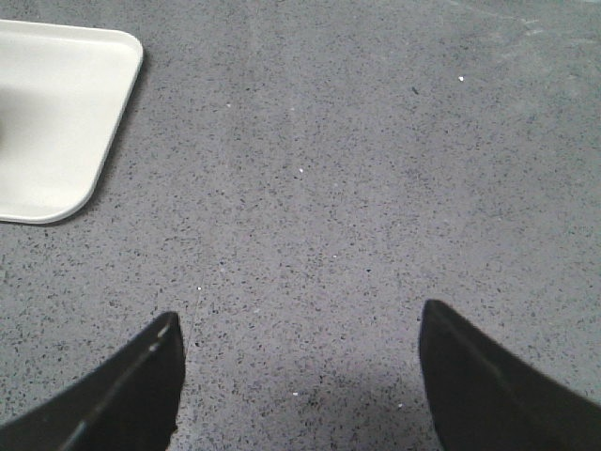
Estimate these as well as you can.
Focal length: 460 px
<question>The plate at (68, 77) sideways from the fingers: how far?
A. left: 21.6 cm
B. right: 21.6 cm</question>
<answer>A.</answer>
<question>How far up or down in the gripper frame must the TCP shift to be aligned with the plate at (68, 77)?
A. up: 3.9 cm
B. down: 3.9 cm</question>
<answer>A.</answer>
<question>How far is the plate at (68, 77) in front of your fingers, counting only the gripper's forward direction?
A. 34.5 cm
B. 16.7 cm
C. 71.3 cm</question>
<answer>A.</answer>
